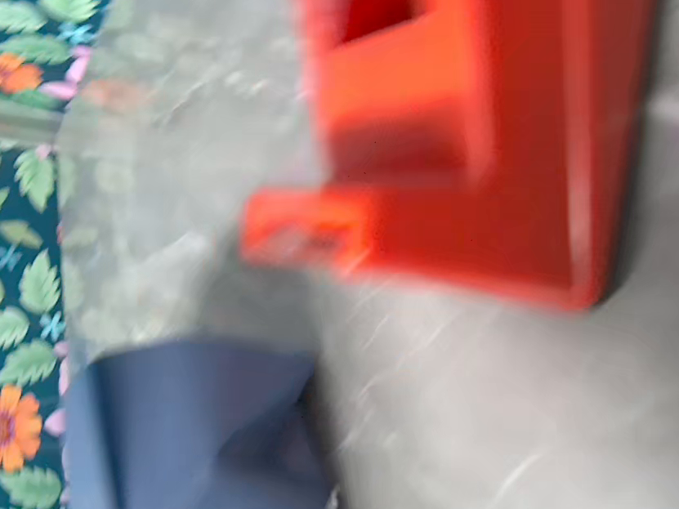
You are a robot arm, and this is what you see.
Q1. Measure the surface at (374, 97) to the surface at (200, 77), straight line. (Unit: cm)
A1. About 23.4 centimetres apart.

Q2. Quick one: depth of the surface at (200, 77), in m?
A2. Around 0.327 metres.

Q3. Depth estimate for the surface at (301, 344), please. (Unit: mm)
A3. Maybe 228 millimetres.

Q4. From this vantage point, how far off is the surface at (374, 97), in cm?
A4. 12.0 centimetres, roughly.

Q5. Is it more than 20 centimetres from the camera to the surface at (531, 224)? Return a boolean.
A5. False

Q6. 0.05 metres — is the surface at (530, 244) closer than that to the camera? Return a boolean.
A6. False

